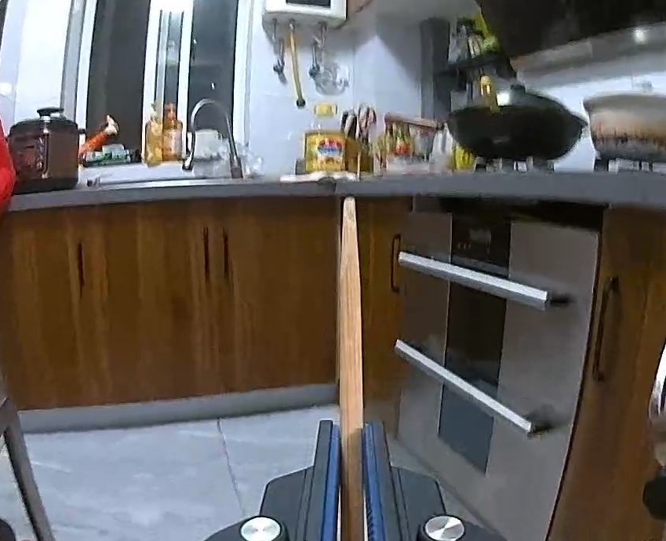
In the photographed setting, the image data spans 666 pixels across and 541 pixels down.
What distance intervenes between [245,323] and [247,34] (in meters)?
1.325

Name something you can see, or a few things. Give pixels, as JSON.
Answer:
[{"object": "wooden chopstick", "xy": [351, 340]}]

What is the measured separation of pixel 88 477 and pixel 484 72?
1855 millimetres

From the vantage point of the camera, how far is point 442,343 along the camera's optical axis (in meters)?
1.011

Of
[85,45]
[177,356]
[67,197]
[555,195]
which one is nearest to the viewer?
[555,195]

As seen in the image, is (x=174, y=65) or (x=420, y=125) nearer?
(x=420, y=125)

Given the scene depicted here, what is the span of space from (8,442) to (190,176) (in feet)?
4.364

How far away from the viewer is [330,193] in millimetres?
1537

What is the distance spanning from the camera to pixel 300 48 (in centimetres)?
198.1

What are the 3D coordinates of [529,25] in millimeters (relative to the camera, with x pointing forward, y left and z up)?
(1238, -580, 757)

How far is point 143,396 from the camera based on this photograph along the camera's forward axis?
1.459 m

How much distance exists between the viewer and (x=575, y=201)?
24.22 inches

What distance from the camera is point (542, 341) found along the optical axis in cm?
71.1

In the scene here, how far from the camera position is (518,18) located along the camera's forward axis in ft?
4.117

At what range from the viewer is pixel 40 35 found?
1.515 metres

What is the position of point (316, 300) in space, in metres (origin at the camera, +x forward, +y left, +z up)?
(1.606, 0.055, -0.100)

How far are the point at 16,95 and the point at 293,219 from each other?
125.2 centimetres

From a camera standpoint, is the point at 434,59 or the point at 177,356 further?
the point at 434,59
